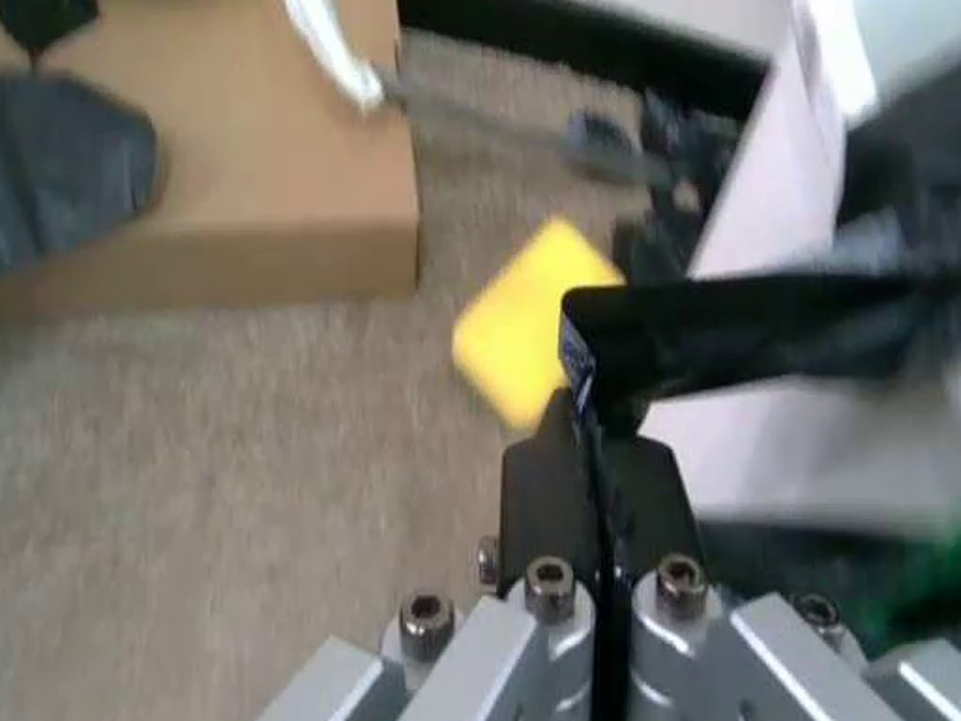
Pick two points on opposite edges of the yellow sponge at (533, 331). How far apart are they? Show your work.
Real size ≈ 11.6 cm
Opposite edges: (478, 390), (603, 258)
Size in pixels = √((603 − 478)² + (390 − 258)²) = 182 px
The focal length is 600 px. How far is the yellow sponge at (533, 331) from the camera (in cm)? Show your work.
Distance from the camera = focal length × real size / size in pixels = 600 × 11.6 / 182 = 38.2 cm
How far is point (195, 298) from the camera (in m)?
0.359
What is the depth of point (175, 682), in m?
0.295
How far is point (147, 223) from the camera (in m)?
0.319
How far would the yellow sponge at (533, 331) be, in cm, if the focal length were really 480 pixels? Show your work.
Distance from the camera = focal length × real size / size in pixels = 480 × 11.6 / 182 = 30.6 cm
